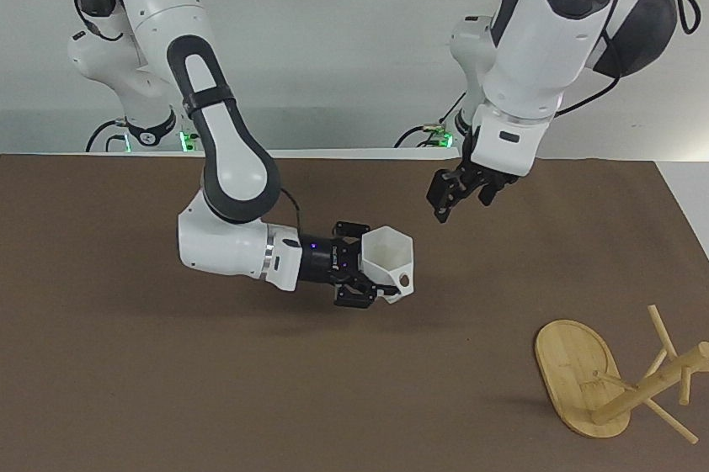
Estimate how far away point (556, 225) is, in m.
1.125
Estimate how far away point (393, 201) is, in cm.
117.0
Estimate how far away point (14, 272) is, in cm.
103.9
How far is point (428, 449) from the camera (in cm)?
85.1
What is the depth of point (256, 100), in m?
1.854
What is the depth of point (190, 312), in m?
0.992
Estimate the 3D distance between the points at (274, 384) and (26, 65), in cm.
144.8
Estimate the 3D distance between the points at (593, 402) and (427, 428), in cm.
29.0
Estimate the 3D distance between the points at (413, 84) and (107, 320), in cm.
134.7
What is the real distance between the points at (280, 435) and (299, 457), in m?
0.047
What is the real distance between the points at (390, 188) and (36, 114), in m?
1.389
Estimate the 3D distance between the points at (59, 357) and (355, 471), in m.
0.559
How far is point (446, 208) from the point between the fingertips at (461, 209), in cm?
6.7
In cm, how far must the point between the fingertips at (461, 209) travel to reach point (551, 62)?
28.7
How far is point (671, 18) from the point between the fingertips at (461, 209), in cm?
32.6
